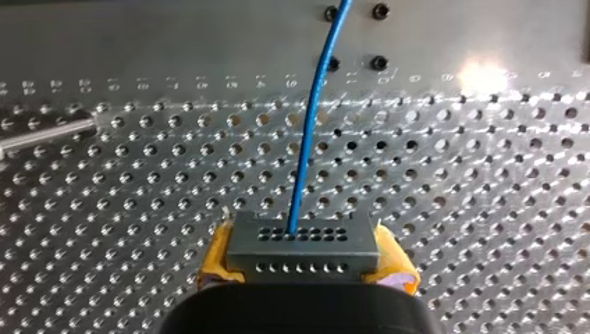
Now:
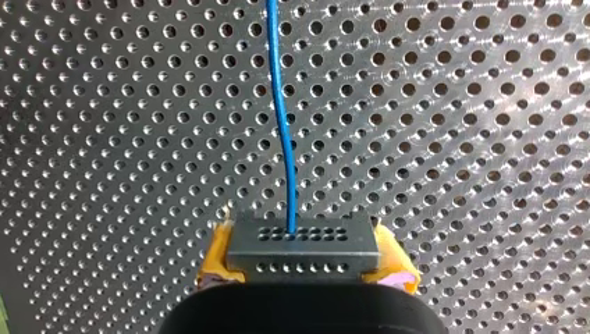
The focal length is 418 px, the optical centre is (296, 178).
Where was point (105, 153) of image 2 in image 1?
out of view
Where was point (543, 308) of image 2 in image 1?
out of view
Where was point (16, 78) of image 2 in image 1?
out of view
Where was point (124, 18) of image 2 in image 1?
out of view
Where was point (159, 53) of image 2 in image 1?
out of view
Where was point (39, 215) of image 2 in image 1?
out of view
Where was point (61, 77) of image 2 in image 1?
out of view
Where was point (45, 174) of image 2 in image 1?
out of view
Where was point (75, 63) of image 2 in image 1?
out of view
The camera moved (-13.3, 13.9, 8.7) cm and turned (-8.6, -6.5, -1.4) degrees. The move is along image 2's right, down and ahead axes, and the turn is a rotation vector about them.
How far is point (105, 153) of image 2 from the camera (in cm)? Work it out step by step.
Match in image 1: out of view, so can't triangulate
Depth: about 33.8 cm
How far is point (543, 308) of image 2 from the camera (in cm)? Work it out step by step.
Match in image 1: out of view, so can't triangulate
Depth: about 32.8 cm
